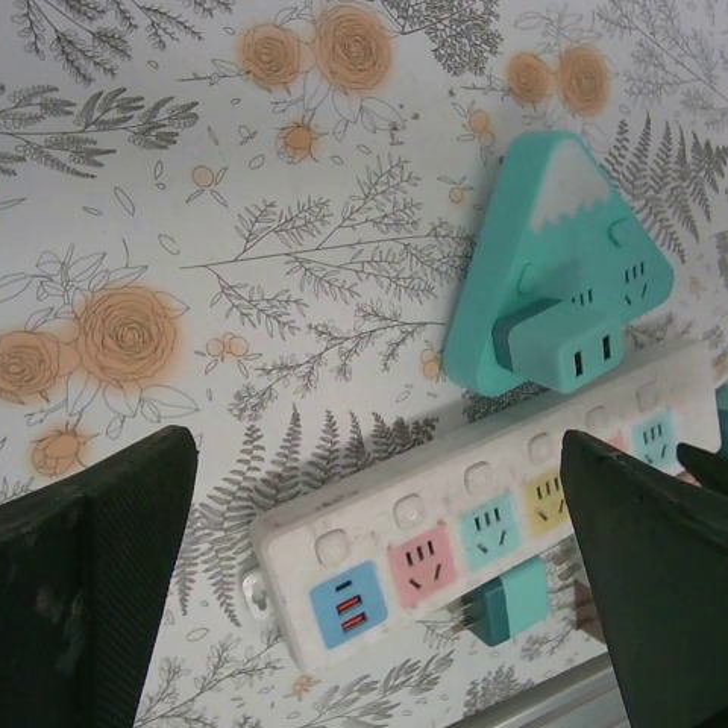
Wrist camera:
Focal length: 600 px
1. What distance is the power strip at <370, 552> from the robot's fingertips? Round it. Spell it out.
fifteen centimetres
